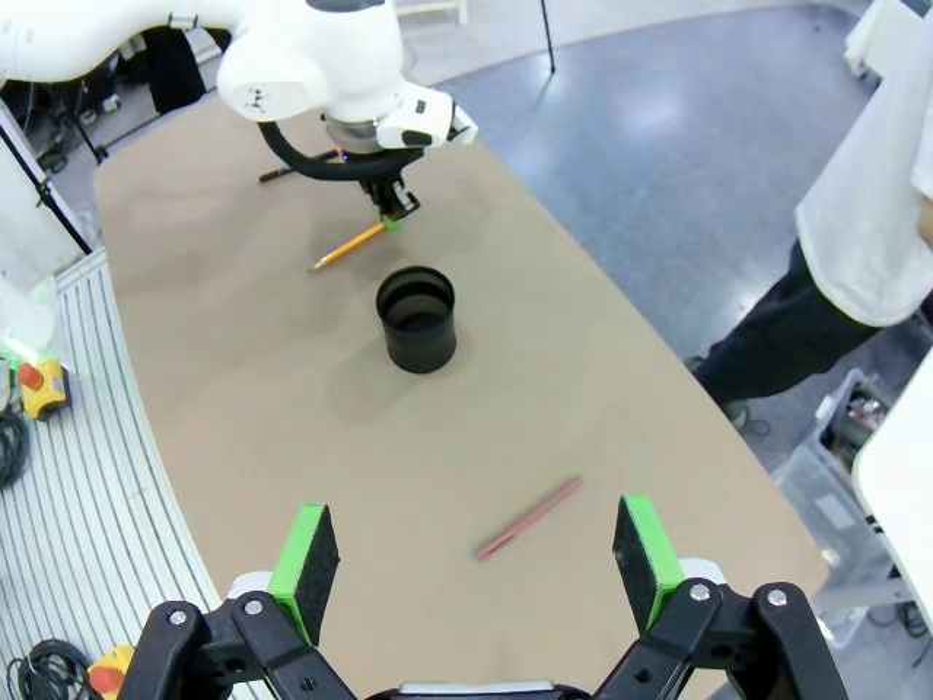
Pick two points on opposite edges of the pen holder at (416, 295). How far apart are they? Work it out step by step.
True span ≈ 11.8 cm
Edges: (414, 267), (417, 372)
Span in pixels = √((417 - 414)² + (372 - 267)²) = 105 px
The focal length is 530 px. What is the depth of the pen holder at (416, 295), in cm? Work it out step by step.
Depth = focal length · true span / span in pixels = 530 · 11.8 / 105 = 59.6 cm
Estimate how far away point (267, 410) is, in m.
0.589
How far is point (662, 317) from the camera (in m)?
1.725
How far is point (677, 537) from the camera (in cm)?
52.6
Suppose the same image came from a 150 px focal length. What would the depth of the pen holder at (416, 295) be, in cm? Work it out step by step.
Depth = focal length · true span / span in pixels = 150 · 11.8 / 105 = 16.9 cm
